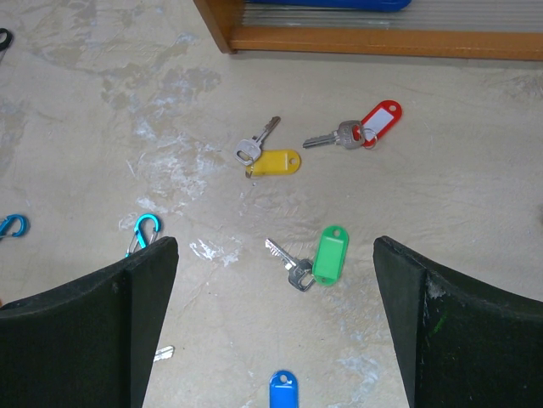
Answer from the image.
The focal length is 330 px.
Which way in the image, up or down, should the robot move the green-tagged key at (327, 267) to put it at the red-tagged key at (385, 115)?
=> Up.
If the robot picked up the yellow-tagged key at (274, 161), which horizontal direction would it need to carry it to reach the red-tagged key at (385, 115)?
=> Right.
So if the green-tagged key at (327, 267) were to go to where the yellow-tagged key at (274, 161) is, what's that move in the camera's left/right, up/down and forward/back?
=> Left 4.2 cm, then up 8.8 cm, then forward 2.3 cm.
